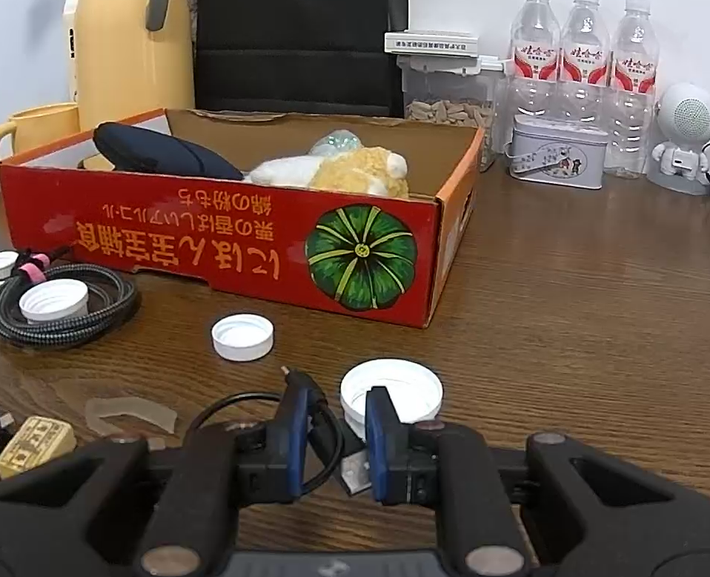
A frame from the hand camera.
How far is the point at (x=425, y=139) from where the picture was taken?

about 46.9 centimetres

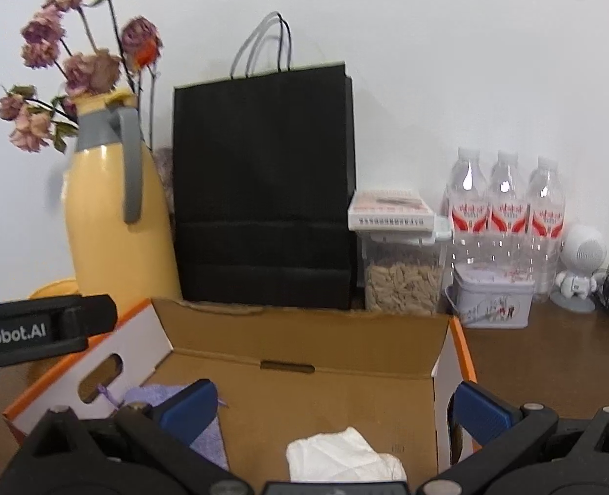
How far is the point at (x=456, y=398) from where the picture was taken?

about 11.9 centimetres

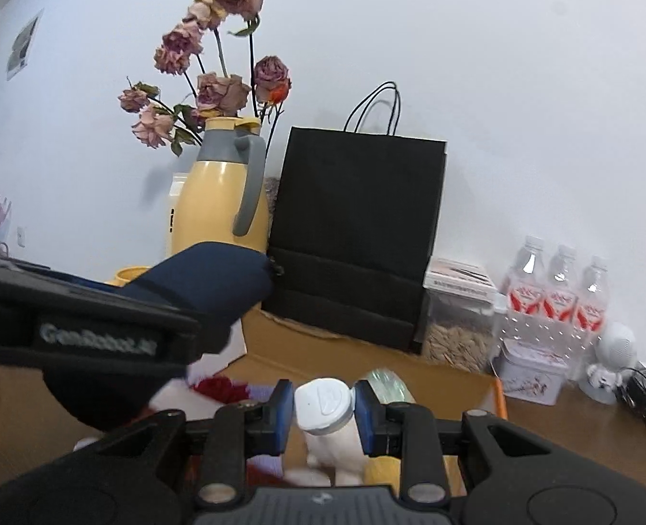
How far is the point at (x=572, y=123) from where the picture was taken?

about 47.3 centimetres

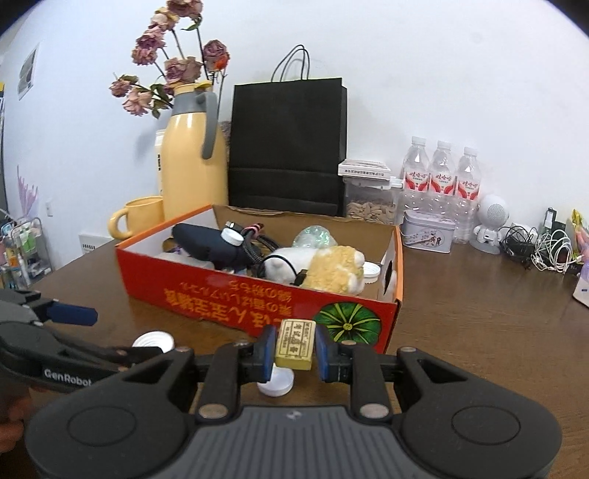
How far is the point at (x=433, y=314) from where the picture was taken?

about 30.6 centimetres

